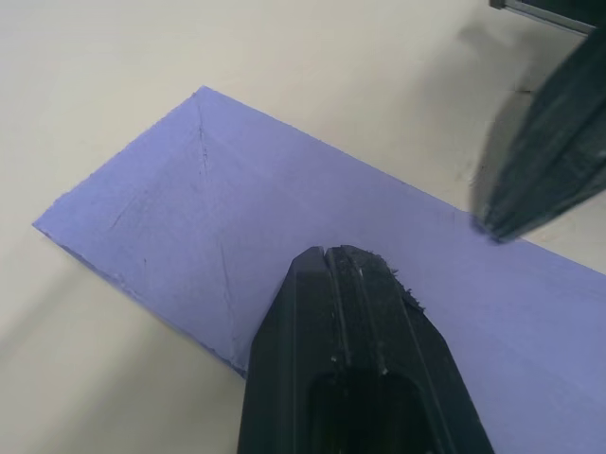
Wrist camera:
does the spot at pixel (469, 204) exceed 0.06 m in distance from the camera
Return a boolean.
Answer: true
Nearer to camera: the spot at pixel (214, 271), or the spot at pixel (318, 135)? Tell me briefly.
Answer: I'd say the spot at pixel (214, 271).
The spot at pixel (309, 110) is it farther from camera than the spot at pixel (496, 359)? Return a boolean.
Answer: true
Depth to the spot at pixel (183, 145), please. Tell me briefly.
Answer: Depth: 0.118 m.
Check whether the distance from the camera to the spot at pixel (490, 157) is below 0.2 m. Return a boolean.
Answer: true
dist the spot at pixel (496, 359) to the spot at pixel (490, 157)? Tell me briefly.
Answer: That's roughly 0.064 m.
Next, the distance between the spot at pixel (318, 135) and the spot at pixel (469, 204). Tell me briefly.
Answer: Roughly 0.051 m.
